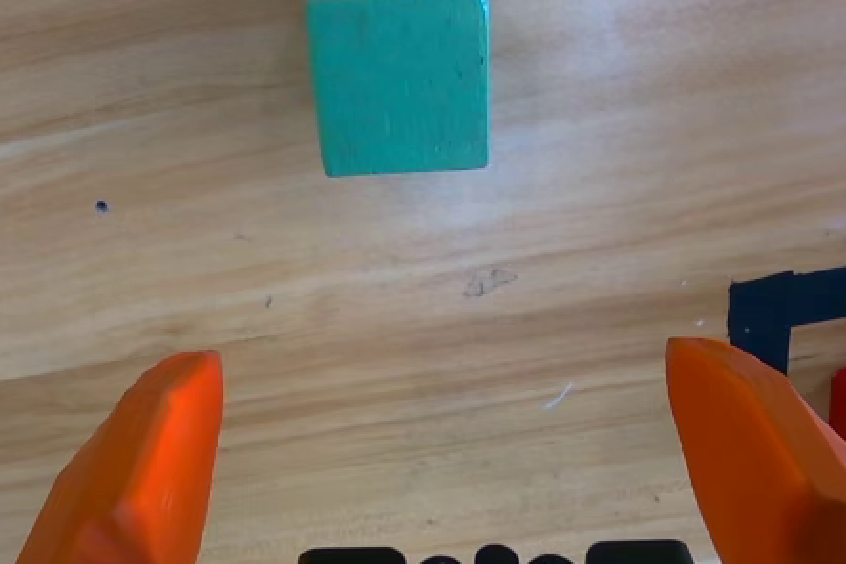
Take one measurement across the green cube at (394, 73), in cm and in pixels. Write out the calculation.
True size ≈ 4.0 cm
Endpoints: (313, 78), (490, 68)
Size in the image = √((490 − 313)² + (78 − 68)²) = 177 px
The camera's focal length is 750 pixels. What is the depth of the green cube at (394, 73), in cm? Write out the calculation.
Depth = focal length × true size ÷ size in the image = 750 × 4.0 ÷ 177 = 16.9 cm
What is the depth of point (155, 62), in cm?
20.7
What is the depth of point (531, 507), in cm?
29.3
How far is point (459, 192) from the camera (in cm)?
22.6
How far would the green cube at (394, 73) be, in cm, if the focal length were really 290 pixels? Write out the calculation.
Depth = focal length × true size ÷ size in the image = 290 × 4.0 ÷ 177 = 6.6 cm
